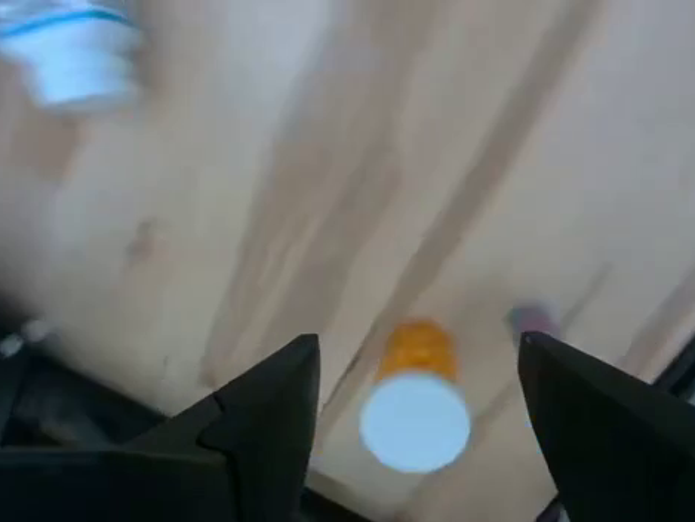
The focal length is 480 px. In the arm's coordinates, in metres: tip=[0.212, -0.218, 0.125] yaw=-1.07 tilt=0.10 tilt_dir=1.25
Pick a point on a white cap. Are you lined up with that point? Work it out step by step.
White cap: at (415, 404)
Where the gripper would land: (414, 235)
Error right in the picture ~ 0.001 m
Error up in the picture ~ -0.055 m
Picture right, in the arm's axes = (cos(yaw), sin(yaw)) = (cos(-1.07), sin(-1.07)) = (0.480, -0.877)
Picture up, in the arm's axes = (-sin(yaw), cos(yaw)) = (0.877, 0.480)
Move = error right * picture right + error up * picture up = 0.001 * (0.480, -0.877) + (-0.055) * (0.877, 0.480) = (-0.048, -0.027) m
New position = tip + move = (0.212, -0.218) + (-0.048, -0.027) = (0.164, -0.245) m
Distance to move = sqrt((-0.048)**2 + (-0.027)**2) = 0.055 m
Lined up (within 0.02 m)? 0.055 >= 0.02, so no
